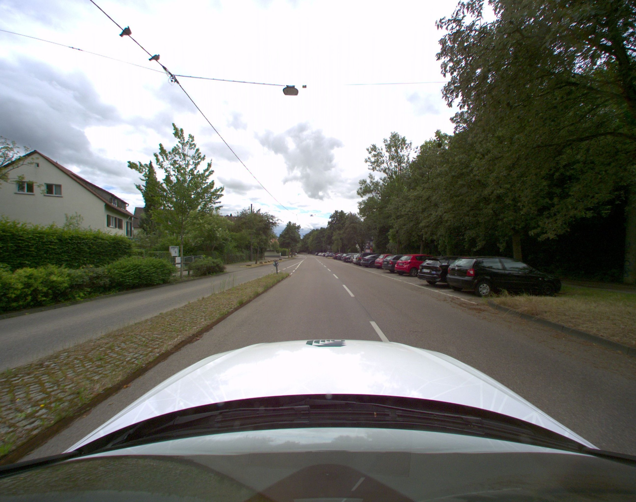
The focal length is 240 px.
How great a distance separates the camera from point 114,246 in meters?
13.1

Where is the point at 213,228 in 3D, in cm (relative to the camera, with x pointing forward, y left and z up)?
(2267, 1039, 197)

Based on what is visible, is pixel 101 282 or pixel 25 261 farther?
pixel 25 261

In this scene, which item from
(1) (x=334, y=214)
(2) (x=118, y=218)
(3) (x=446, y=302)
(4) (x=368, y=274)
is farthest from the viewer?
(1) (x=334, y=214)

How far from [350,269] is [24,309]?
18796 mm

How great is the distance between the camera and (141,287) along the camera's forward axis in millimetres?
10365

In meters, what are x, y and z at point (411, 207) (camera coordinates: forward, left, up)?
(20.13, -7.54, 3.47)

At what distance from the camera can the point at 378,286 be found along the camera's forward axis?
35.4 feet

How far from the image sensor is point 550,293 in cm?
864

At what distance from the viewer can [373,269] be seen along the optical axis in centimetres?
2257

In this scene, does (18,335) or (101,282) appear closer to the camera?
(18,335)

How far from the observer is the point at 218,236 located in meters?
22.3

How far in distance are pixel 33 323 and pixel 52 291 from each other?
1.87 meters

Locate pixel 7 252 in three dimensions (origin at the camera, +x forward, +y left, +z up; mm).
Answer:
(8706, 11501, -101)

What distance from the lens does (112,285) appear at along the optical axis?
9.24 metres

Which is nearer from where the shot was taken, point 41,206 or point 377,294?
point 377,294

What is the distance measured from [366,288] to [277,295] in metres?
3.83

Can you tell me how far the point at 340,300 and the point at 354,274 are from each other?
32.8ft

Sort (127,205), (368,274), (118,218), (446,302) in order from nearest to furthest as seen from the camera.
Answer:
(446,302), (368,274), (118,218), (127,205)

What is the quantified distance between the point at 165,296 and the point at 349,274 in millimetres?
10974

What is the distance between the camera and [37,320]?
5.71 meters

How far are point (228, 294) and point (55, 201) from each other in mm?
31253

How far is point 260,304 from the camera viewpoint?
23.2ft
